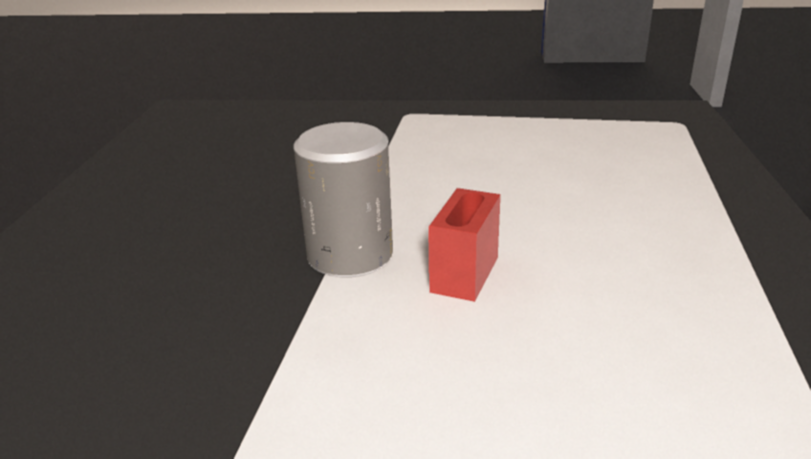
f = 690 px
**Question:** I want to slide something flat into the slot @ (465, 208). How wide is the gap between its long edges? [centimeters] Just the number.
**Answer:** 1.9

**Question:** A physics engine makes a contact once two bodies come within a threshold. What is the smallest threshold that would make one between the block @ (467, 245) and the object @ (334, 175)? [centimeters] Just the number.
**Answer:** 4.6

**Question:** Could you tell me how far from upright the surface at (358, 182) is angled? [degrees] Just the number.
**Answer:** 0

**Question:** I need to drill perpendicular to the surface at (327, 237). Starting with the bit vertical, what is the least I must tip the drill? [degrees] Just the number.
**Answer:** 90

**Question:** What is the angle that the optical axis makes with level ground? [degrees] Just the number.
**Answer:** 30

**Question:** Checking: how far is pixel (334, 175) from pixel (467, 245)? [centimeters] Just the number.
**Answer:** 11.2

